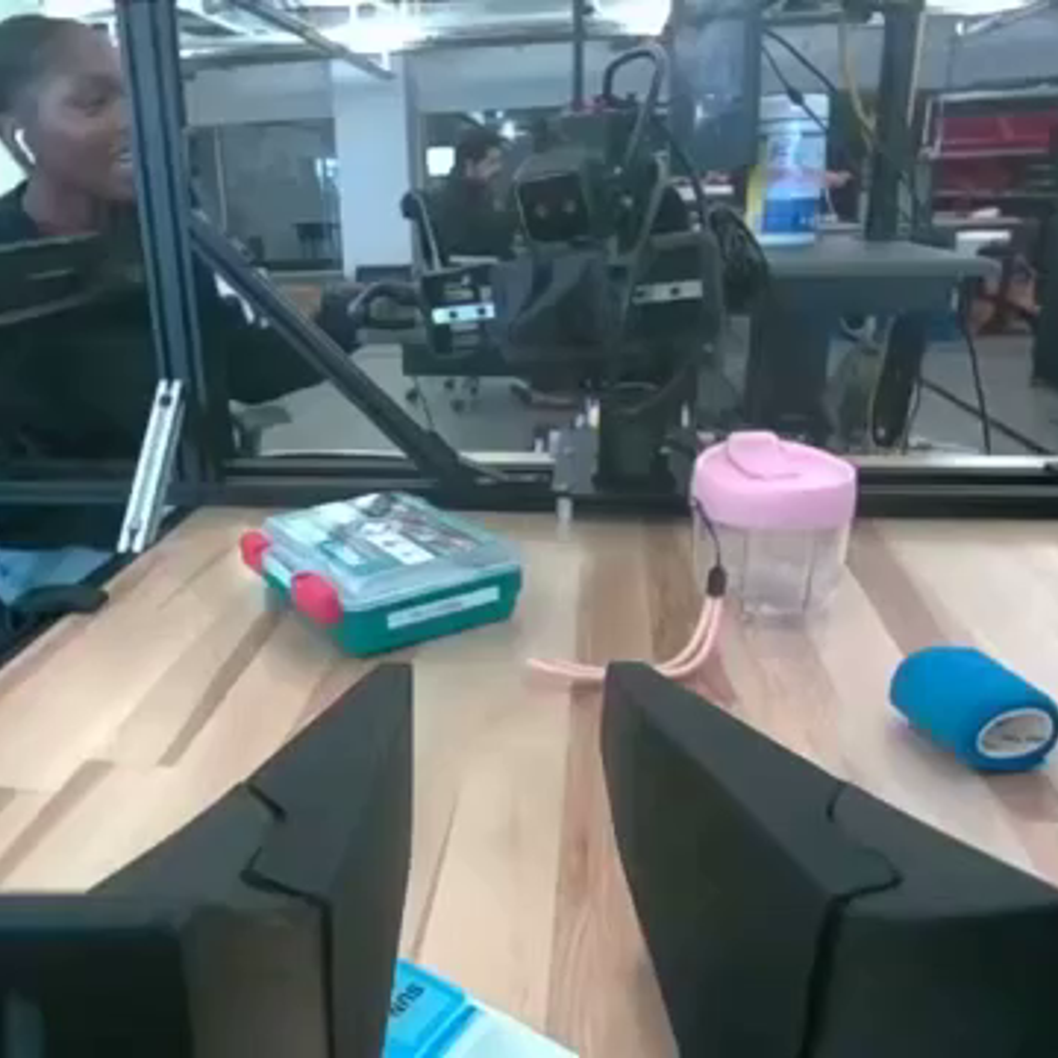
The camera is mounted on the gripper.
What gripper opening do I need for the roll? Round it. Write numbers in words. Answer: Four centimetres.
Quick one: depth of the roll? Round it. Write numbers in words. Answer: Forty centimetres.
